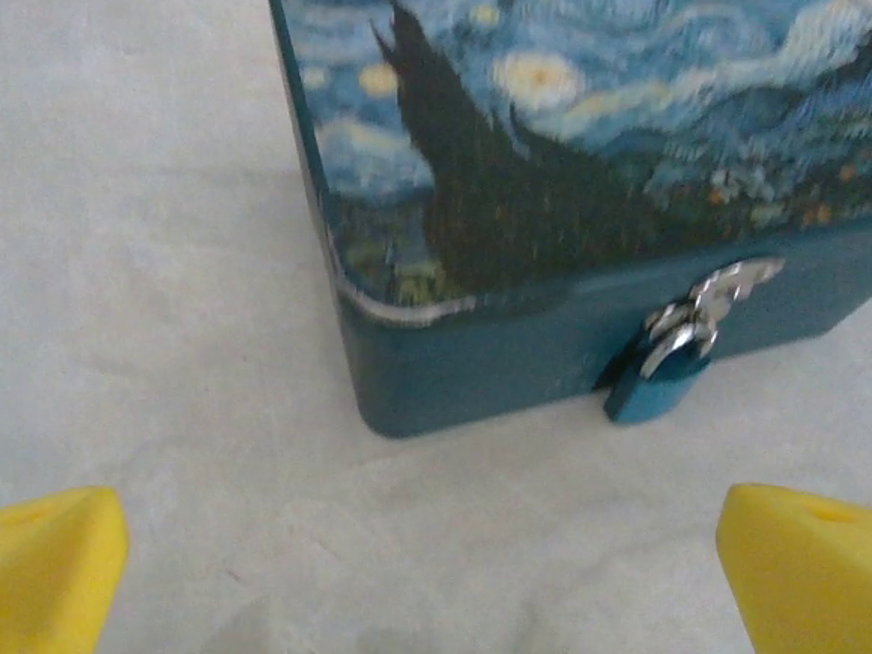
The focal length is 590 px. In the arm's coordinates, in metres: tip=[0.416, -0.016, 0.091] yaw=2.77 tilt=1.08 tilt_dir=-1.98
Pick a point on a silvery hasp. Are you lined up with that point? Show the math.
Silvery hasp: at (720, 302)
Where the gripper would land if it went straight down: (400, 594)
Gap right in the picture ≈ 0.073 m
Gap up in the picture ≈ 0.054 m
Picture right, in the arm's axes = (cos(yaw), sin(yaw)) = (cos(2.77), sin(2.77)) = (-0.932, 0.363)
Picture up, in the arm's axes = (-sin(yaw), cos(yaw)) = (-0.363, -0.932)
Move = gap right × picture right + gap up × picture up = 0.073 × (-0.932, 0.363) + 0.054 × (-0.363, -0.932) = (-0.088, -0.024) m
Goal = tip + move = (0.416, -0.016) + (-0.088, -0.024) = (0.328, -0.040) m
Distance to move = √((-0.088)² + (-0.024)²) = 0.091 m
Lined up (within 0.02 m)? 0.091 ≥ 0.02, so no
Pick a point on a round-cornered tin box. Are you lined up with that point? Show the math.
Round-cornered tin box: at (578, 160)
Where the gripper would land if it went straight down: (400, 594)
Gap right in the picture ≈ 0.036 m
Gap up in the picture ≈ 0.077 m
Picture right, in the arm's axes = (cos(yaw), sin(yaw)) = (cos(2.77), sin(2.77)) = (-0.932, 0.363)
Picture up, in the arm's axes = (-sin(yaw), cos(yaw)) = (-0.363, -0.932)
Move = gap right × picture right + gap up × picture up = 0.036 × (-0.932, 0.363) + 0.077 × (-0.363, -0.932) = (-0.062, -0.059) m
Goal = tip + move = (0.416, -0.016) + (-0.062, -0.059) = (0.354, -0.075) m
Distance to move = √((-0.062)² + (-0.059)²) = 0.086 m
Lined up (within 0.02 m)? 0.086 ≥ 0.02, so no
